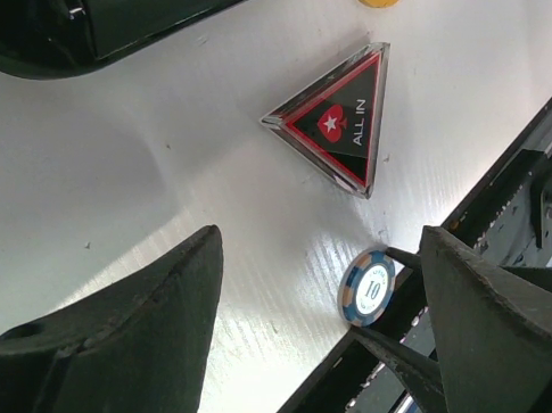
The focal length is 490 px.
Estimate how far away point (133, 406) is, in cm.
8.0
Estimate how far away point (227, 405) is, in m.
0.195
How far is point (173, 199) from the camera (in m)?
0.158
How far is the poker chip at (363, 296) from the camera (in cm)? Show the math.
Actual size ≈ 3.9 cm
Edges: (354, 325), (379, 250)
Apparent size = √((379 − 354)² + (325 − 250)²) = 79 px
Distance from the camera = focal length × actual size / apparent size = 490 × 3.9 / 79 = 24.2 cm
